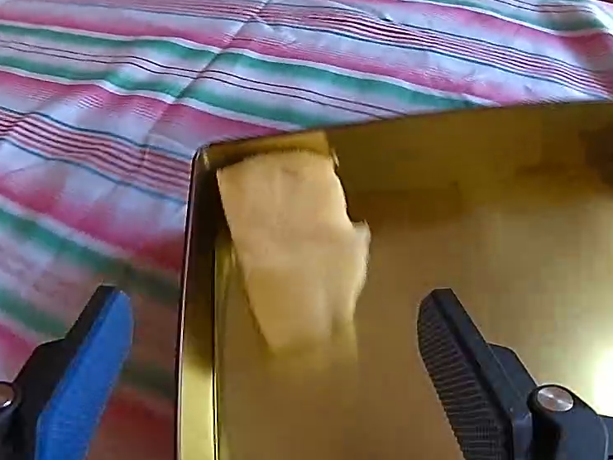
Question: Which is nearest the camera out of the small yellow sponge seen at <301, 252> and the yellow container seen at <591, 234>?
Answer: small yellow sponge

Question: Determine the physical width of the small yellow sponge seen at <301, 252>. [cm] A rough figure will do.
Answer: 5

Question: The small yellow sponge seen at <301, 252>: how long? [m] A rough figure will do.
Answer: 0.09

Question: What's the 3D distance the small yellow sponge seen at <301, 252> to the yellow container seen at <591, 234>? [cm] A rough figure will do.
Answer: 17

